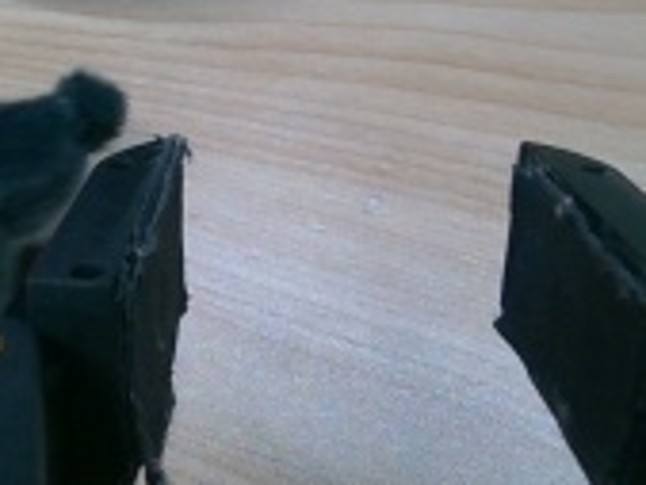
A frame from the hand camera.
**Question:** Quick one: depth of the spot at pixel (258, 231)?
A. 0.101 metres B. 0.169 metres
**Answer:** B.

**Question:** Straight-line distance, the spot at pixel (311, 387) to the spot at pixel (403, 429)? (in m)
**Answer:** 0.017 metres.

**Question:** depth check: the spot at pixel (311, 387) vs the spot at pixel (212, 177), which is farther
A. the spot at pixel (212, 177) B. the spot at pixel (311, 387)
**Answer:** A.

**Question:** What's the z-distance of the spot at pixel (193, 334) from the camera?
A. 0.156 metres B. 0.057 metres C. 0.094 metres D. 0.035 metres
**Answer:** A.

